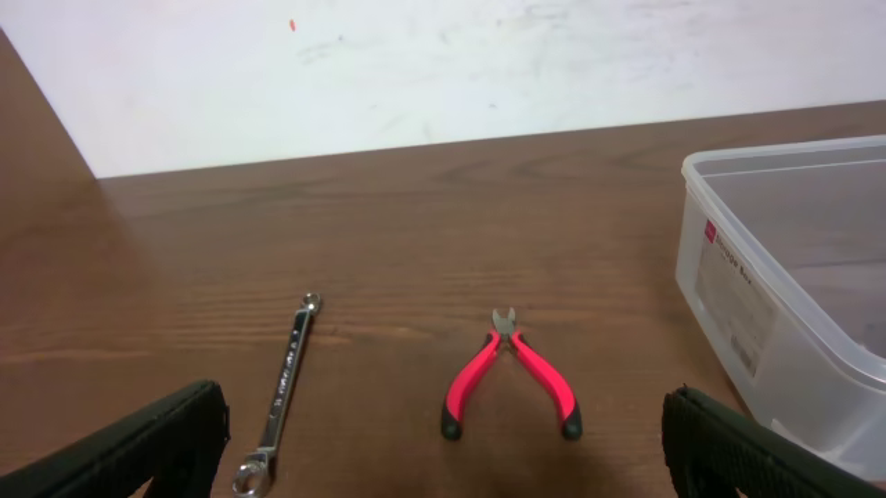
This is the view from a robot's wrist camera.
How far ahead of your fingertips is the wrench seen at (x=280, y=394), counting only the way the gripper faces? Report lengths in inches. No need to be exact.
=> 6
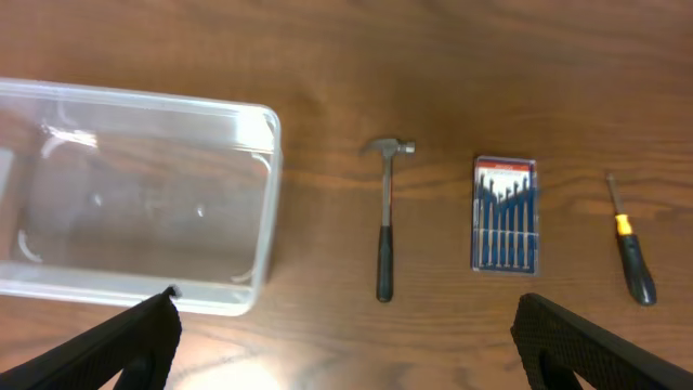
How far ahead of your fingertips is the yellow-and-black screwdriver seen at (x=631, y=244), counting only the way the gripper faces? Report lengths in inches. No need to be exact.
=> 10
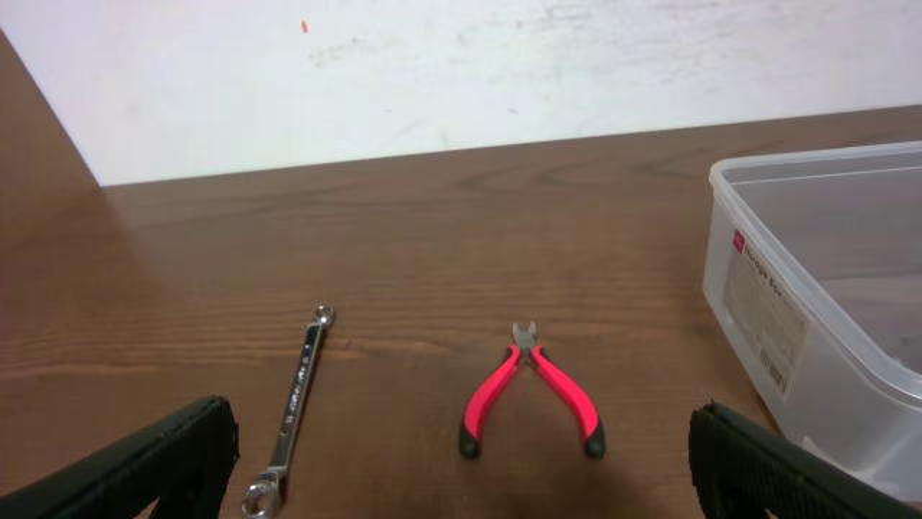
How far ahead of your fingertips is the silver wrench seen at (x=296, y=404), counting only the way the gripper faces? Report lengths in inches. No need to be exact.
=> 6
